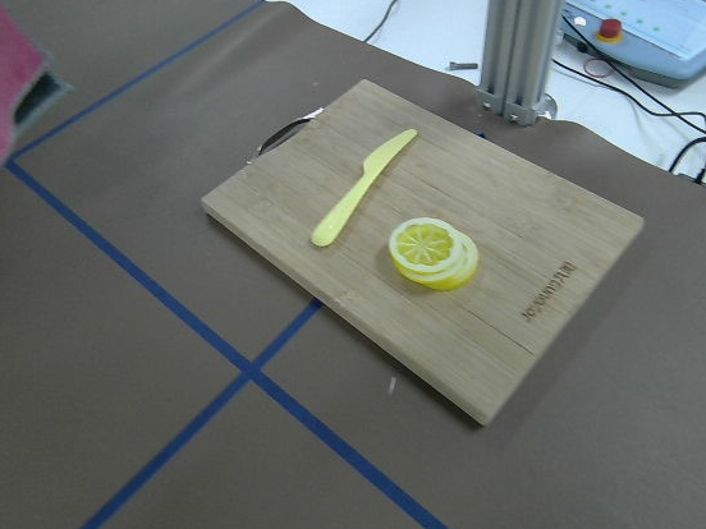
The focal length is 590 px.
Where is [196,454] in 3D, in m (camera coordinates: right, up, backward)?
(-0.114, -0.138, -0.434)

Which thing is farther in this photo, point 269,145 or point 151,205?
point 269,145

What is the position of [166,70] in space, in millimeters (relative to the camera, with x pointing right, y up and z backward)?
(-231, 241, -728)

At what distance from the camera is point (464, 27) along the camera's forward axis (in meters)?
0.92

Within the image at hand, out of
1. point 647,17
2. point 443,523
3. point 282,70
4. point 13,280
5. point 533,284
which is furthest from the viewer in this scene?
point 647,17

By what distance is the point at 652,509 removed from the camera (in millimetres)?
389

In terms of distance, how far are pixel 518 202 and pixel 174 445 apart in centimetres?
35.2

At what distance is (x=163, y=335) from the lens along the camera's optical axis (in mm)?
497

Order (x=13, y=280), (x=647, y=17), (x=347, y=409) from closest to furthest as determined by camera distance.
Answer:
(x=347, y=409) → (x=13, y=280) → (x=647, y=17)

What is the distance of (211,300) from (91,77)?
39.9 cm

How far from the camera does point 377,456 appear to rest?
1.387 ft

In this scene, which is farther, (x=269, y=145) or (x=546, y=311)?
(x=269, y=145)

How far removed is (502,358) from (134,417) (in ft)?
0.92

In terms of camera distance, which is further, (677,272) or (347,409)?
(677,272)

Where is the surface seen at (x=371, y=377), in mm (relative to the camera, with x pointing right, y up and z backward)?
(14, -87, -460)

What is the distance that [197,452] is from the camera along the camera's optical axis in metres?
0.43

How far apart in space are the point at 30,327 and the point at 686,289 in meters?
0.55

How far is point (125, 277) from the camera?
536mm

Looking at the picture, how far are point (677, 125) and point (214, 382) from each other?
25.59 inches

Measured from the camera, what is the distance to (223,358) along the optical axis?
0.48 m

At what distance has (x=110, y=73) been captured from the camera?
73.3 cm

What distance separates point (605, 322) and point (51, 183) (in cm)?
55.4

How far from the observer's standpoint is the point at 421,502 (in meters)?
0.40
